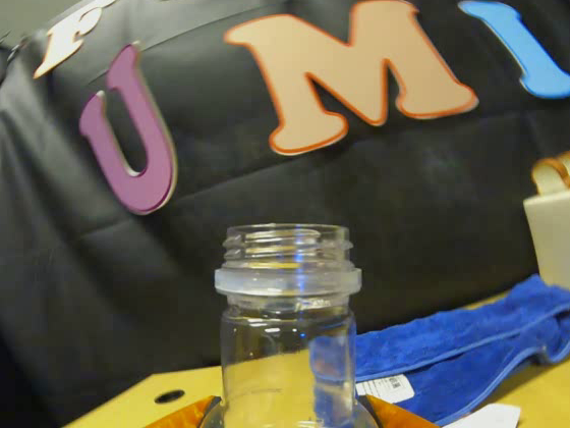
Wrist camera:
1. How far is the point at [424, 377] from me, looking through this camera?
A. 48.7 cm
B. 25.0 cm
B. 25.0 cm
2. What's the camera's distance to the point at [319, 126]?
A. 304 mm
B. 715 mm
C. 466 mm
C. 466 mm
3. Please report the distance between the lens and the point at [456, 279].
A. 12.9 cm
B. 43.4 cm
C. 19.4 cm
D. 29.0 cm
B. 43.4 cm
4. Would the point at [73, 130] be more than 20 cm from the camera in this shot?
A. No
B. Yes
B. Yes
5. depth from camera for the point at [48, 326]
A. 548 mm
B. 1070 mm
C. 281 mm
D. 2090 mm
A. 548 mm
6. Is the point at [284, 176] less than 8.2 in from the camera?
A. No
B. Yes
A. No
